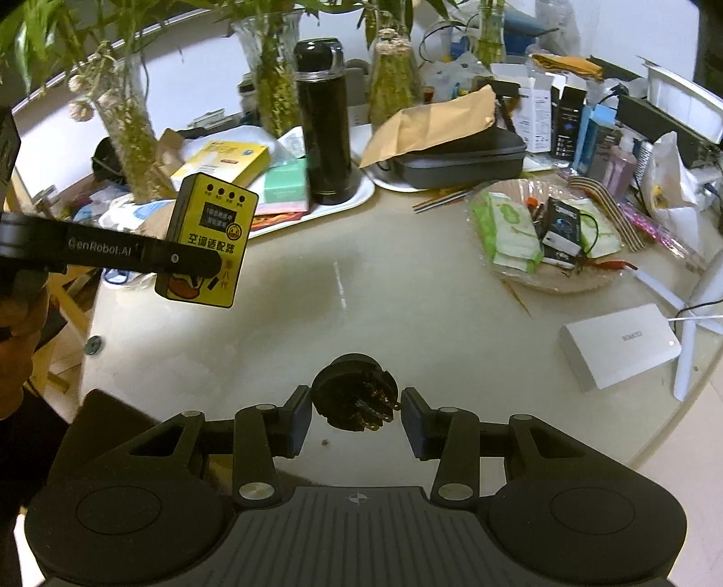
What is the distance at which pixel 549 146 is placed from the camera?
21.08 inches

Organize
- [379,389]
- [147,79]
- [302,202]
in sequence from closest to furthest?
[379,389] → [302,202] → [147,79]

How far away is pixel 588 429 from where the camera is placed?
0.803ft

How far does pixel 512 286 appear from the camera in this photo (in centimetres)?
35.8

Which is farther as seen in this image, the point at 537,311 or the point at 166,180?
the point at 166,180

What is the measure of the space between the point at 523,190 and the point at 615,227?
15.5cm

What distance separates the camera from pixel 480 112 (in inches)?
14.05

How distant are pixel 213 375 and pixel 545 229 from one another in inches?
16.12

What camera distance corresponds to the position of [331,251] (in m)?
0.419

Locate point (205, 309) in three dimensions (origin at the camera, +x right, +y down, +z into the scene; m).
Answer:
(-0.181, -0.005, 0.373)

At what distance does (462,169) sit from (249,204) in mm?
329

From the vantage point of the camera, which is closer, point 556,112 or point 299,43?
point 299,43

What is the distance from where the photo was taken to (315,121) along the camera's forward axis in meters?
0.386

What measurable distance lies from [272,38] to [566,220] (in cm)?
49.0

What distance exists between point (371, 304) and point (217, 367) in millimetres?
175

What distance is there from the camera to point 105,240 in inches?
4.65

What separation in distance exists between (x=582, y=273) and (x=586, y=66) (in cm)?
64.1

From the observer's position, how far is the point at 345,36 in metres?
0.752

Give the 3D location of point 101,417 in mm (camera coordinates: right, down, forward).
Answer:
(-227, 92, 226)

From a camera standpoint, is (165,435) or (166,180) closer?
(165,435)

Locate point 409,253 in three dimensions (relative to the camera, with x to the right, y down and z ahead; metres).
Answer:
(0.063, -0.073, 0.407)

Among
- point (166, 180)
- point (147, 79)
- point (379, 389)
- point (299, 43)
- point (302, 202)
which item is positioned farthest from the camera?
point (147, 79)

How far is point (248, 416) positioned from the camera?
90mm
